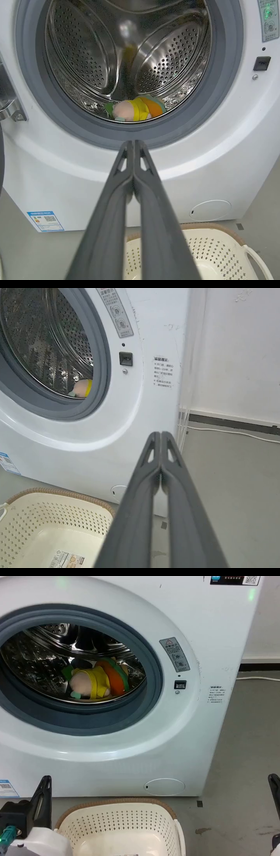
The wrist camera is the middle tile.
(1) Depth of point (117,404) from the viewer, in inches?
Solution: about 15.1 in
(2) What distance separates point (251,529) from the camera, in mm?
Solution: about 543 mm
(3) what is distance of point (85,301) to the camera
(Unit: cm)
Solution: about 28.7 cm
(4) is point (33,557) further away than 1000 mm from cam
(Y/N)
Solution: N
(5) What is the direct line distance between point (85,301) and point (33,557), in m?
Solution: about 0.629 m
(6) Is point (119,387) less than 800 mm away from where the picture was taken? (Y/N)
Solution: Y
